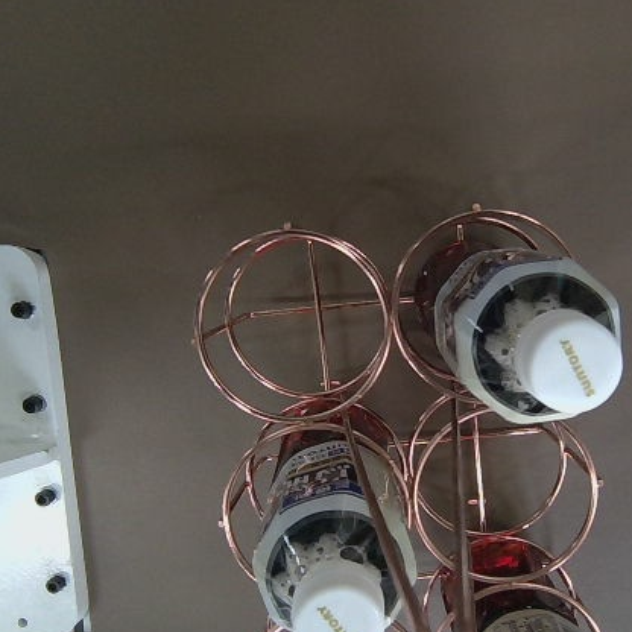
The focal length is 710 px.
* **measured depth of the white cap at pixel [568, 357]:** 228 mm.
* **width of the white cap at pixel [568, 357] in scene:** 36 mm.
